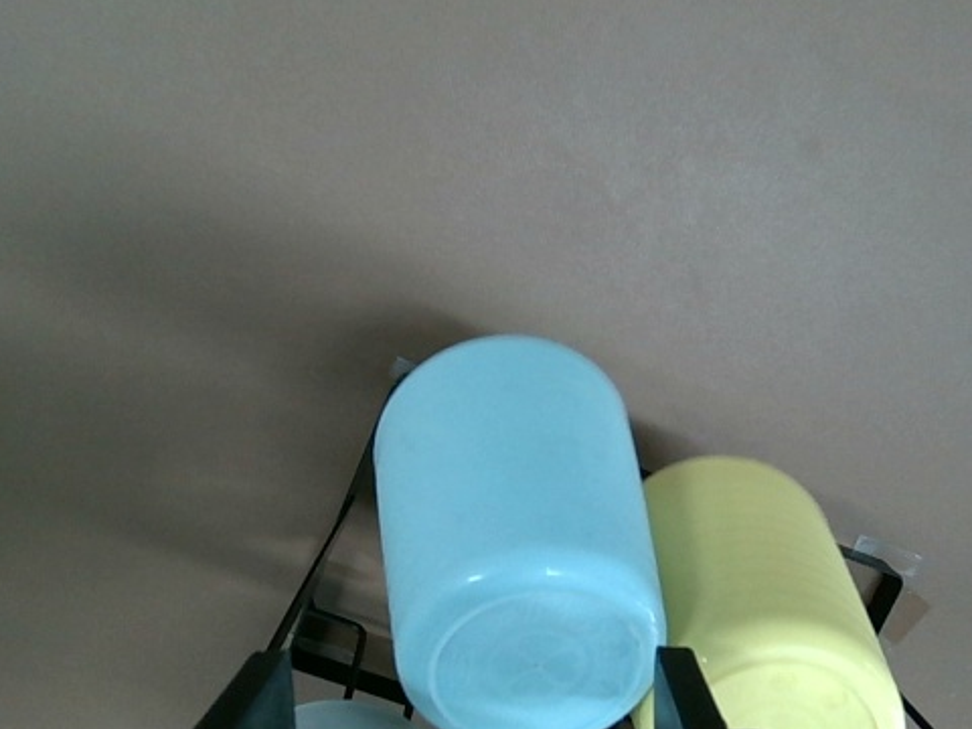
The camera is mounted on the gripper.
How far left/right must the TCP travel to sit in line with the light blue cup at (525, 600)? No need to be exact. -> 1 centimetre to the right
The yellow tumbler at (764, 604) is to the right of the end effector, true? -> yes
